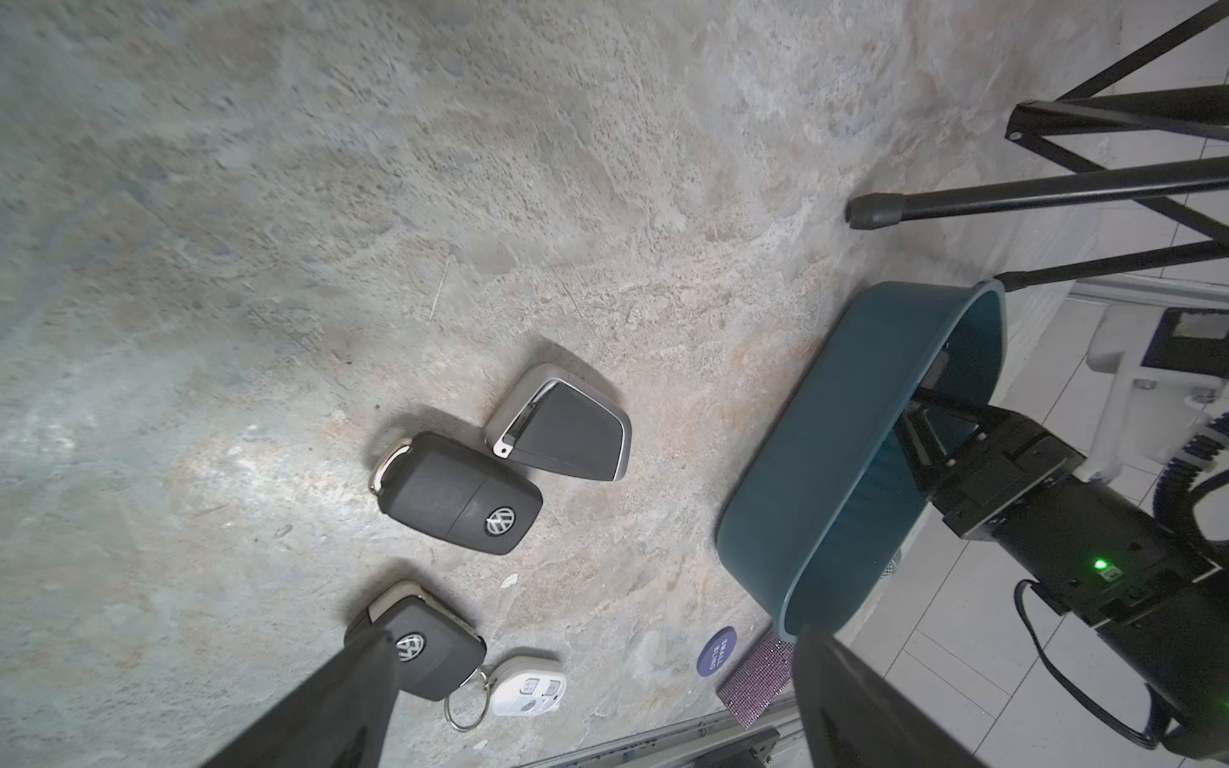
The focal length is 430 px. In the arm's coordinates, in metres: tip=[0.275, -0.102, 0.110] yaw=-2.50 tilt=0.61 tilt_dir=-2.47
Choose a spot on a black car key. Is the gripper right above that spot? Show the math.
Black car key: at (441, 486)
Where the gripper would land: (466, 462)
Error right in the picture ~ -0.010 m
Error up in the picture ~ -0.006 m
Picture right, in the arm's axes = (cos(yaw), sin(yaw)) = (cos(-2.50), sin(-2.50)) = (-0.801, -0.598)
Picture up, in the arm's axes = (-sin(yaw), cos(yaw)) = (0.598, -0.801)
Move = error right * picture right + error up * picture up = -0.010 * (-0.801, -0.598) + (-0.006) * (0.598, -0.801) = (0.004, 0.011) m
Goal = tip + move = (0.275, -0.102) + (0.004, 0.011) = (0.279, -0.091) m
Length of the move = sqrt(0.004**2 + 0.011**2) = 0.012 m
Lined up (within 0.02 m)? 0.012 < 0.02, so yes
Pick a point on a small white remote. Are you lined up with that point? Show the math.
Small white remote: at (527, 681)
Where the gripper would land: (466, 462)
Error right in the picture ~ 0.016 m
Error up in the picture ~ -0.139 m
Picture right, in the arm's axes = (cos(yaw), sin(yaw)) = (cos(-2.50), sin(-2.50)) = (-0.801, -0.598)
Picture up, in the arm's axes = (-sin(yaw), cos(yaw)) = (0.598, -0.801)
Move = error right * picture right + error up * picture up = 0.016 * (-0.801, -0.598) + (-0.139) * (0.598, -0.801) = (-0.096, 0.102) m
Goal = tip + move = (0.275, -0.102) + (-0.096, 0.102) = (0.179, 0.000) m
Length of the move = sqrt((-0.096)**2 + 0.102**2) = 0.140 m
Lined up (within 0.02 m)? 0.140 >= 0.02, so no
